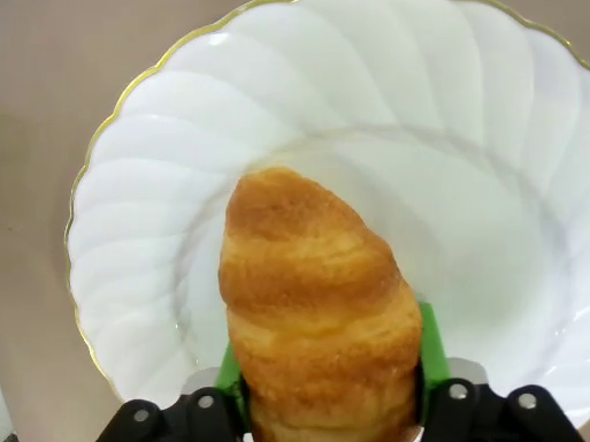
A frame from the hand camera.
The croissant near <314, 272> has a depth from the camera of 3.9in.
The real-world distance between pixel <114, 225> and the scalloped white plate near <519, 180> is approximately 4.8in.
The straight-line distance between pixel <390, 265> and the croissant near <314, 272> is 0.8in.
